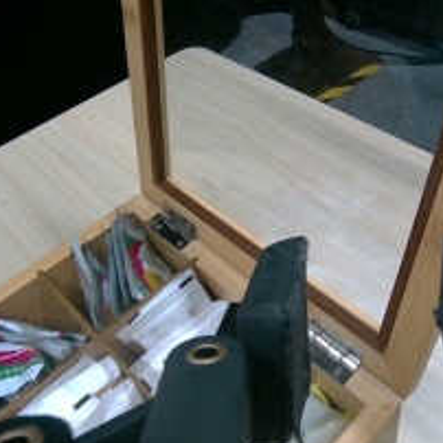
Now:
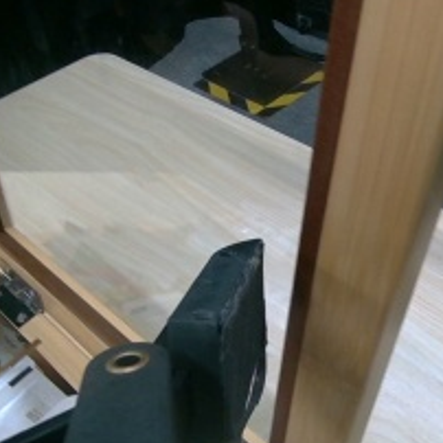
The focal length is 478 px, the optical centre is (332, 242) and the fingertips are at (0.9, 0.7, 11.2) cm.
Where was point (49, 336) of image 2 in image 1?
[202, 256]
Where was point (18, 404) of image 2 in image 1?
[182, 303]
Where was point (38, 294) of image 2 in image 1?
[194, 226]
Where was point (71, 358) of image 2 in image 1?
[221, 270]
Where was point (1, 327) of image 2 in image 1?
[157, 255]
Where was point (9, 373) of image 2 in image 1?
[179, 279]
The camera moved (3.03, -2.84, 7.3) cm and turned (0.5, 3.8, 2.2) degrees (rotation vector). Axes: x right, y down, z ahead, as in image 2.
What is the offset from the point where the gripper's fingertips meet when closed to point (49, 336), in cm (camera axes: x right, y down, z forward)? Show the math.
In image 1: (202, 256)
Lens distortion: small
With the camera's turn undone = (202, 256) rotated by (-0.5, -3.8, -2.2) degrees = (168, 266)
Parallax in x = 168 − 49 = 119 px
Pixels from centre = 168 − 332 = -164 px
Depth = (focal length × move right − pixels from centre × move ahead) ÷ parallax = (478 × 3.03 − (-164) × 7.3) ÷ 119 = (1448.34 − (-1197.2)) ÷ 119 = 2645.54 ÷ 119 = 22.2 cm
Right of the camera = (x − centre x) × depth ÷ focal length = (49 − 332) × 22.2 ÷ 478 = -13.1 cm
Down from the camera = (y − centre y) × depth ÷ focal length = (336 − 242) × 22.2 ÷ 478 = 4.4 cm
Offset = (right, down, depth) − fingertips = (-13.1, 4.4, 22.2) − (0.9, 0.7, 11.2) = (-14.0, 3.7, 11.0) cm
Between the fingers? no
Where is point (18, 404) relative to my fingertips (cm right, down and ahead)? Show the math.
In image 1: (182, 303)
Lens distortion: small
With the camera's turn undone = (182, 303) rotated by (-0.5, -3.8, -2.2) degrees = (149, 315)
Parallax in x = 149 − 18 = 131 px
Pixels from centre = 149 − 332 = -183 px
Depth = (focal length × move right − pixels from centre × move ahead) ÷ parallax = (478 × 3.03 − (-183) × 7.3) ÷ 131 = (1448.34 − (-1335.9)) ÷ 131 = 2784.24 ÷ 131 = 21.3 cm
Right of the camera = (x − centre x) × depth ÷ focal length = (18 − 332) × 21.3 ÷ 478 = -14.0 cm
Down from the camera = (y − centre y) × depth ÷ focal length = (404 − 242) × 21.3 ÷ 478 = 7.2 cm
Offset = (right, down, depth) − fingertips = (-14.0, 7.2, 21.3) − (0.9, 0.7, 11.2) = (-14.9, 6.5, 10.1) cm
Between the fingers? no
